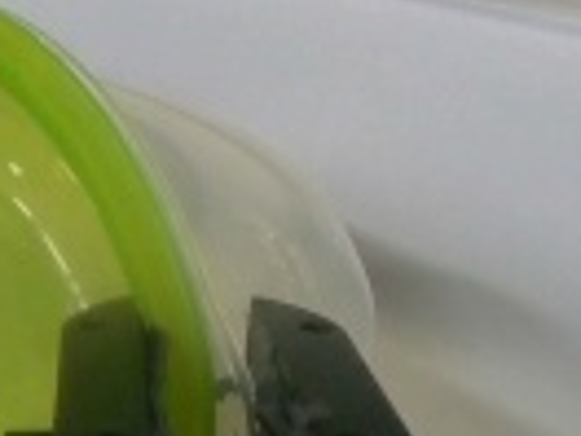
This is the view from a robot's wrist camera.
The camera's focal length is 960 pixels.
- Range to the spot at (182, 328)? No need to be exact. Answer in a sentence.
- Measured from the camera, the spot at (182, 328) is 110 mm away.
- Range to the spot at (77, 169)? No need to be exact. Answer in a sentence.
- Measured from the camera, the spot at (77, 169) is 118 mm away.
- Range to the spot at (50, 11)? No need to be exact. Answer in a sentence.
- Measured from the camera, the spot at (50, 11) is 306 mm away.
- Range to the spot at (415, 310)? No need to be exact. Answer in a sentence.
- Measured from the camera, the spot at (415, 310) is 215 mm away.
